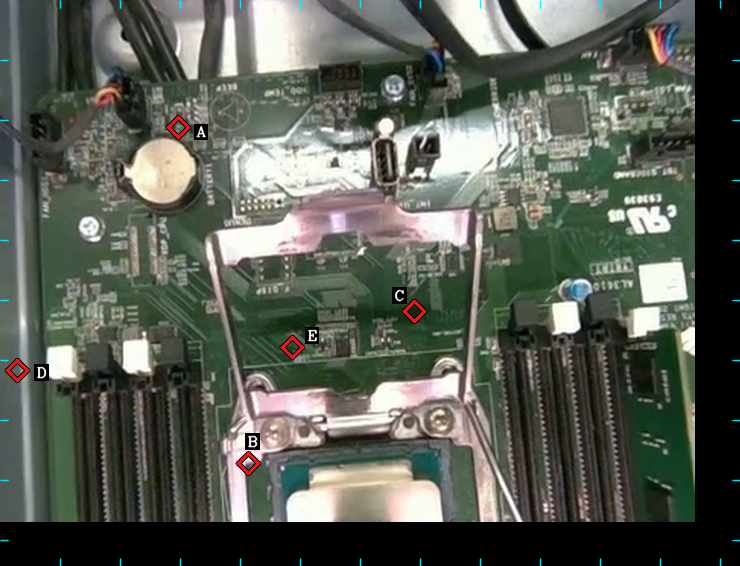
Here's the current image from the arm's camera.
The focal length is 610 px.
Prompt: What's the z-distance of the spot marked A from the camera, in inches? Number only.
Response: 7.3

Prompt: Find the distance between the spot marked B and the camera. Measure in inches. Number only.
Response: 6.6

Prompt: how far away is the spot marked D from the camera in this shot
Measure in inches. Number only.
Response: 6.4

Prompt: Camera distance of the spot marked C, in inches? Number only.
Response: 7.0

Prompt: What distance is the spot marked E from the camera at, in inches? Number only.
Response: 6.9

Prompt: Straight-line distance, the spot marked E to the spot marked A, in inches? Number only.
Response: 3.0

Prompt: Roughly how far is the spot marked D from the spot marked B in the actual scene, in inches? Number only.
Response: 2.7

